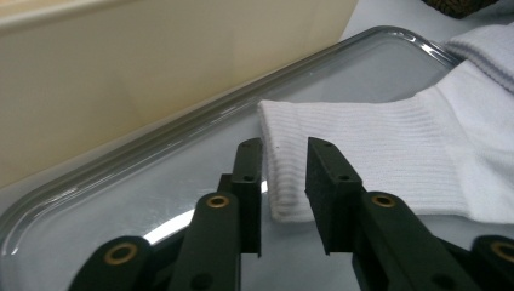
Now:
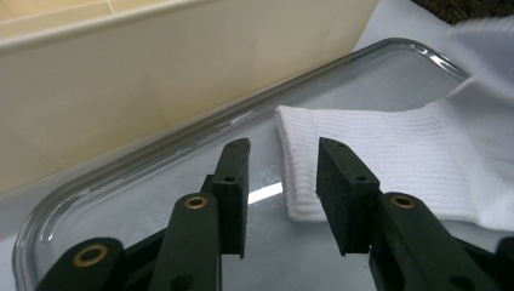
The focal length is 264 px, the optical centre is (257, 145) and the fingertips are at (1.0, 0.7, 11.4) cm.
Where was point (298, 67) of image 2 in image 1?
[282, 59]
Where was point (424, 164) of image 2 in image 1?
[414, 157]
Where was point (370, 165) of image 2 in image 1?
[356, 162]
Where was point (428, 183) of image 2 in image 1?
[418, 177]
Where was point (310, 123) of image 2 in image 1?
[295, 117]
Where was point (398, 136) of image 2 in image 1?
[386, 128]
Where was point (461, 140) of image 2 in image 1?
[451, 131]
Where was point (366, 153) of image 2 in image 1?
[354, 147]
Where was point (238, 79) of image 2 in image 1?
[216, 73]
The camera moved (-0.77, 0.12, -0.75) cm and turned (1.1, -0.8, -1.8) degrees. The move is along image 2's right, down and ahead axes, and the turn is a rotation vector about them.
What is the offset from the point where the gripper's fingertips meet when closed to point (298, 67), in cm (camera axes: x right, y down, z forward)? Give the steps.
Same point in image 1: (282, 59)
Lens distortion: small
With the camera's turn undone = (282, 59) rotated by (-1.1, 0.8, 1.8) degrees = (288, 65)
Shift in x = 288 - 298 = -10 px
Pixels from centre = 288 - 257 = 31 px
Depth = (focal length * move right - pixels from centre * move ahead) / shift = (264 * (-0.77) - 31 * (-0.75)) / (-10) = (-203.28 - (-23.25)) / (-10) = -180.03 / (-10) = 18.0 cm
Right of the camera = (x - centre x) * depth / focal length = (298 - 257) * 18.0 / 264 = 2.8 cm
Down from the camera = (y - centre y) * depth / focal length = (67 - 145) * 18.0 / 264 = -5.3 cm
From the fingertips = (right, down, depth) - fingertips = (2.8, -5.3, 18.0) - (1.0, 0.7, 11.4) = (1.8, -6.0, 6.6) cm
Between the fingers? no
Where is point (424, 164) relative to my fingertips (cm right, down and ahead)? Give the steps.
Same point in image 1: (414, 157)
Lens distortion: small
With the camera's turn undone = (414, 157) rotated by (-1.1, 0.8, 1.8) degrees = (419, 167)
Shift in x = 419 - 424 = -5 px, too small to triangulate
Estimated depth ~ 14.3 cm
Right of the camera ~ 9.2 cm
Down from the camera ~ 1.0 cm
From the fingertips = (right, down, depth) - fingertips = (9.2, 1.0, 14.3) - (1.0, 0.7, 11.4) = (8.2, 0.3, 2.9) cm
Between the fingers? no
